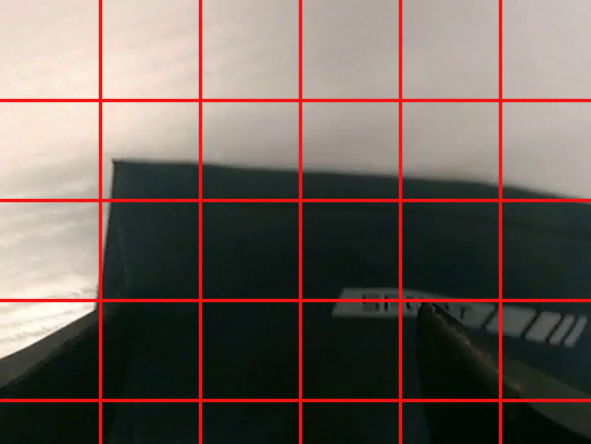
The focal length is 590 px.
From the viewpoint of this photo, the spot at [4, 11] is 14.8 centimetres away.
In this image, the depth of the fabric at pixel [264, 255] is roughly 14.4 centimetres.
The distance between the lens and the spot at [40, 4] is 14.9 centimetres.
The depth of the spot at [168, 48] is 15.1 centimetres.
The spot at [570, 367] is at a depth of 15.0 centimetres.
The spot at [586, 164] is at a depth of 16.0 centimetres.
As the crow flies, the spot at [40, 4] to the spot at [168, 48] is 3.4 centimetres.
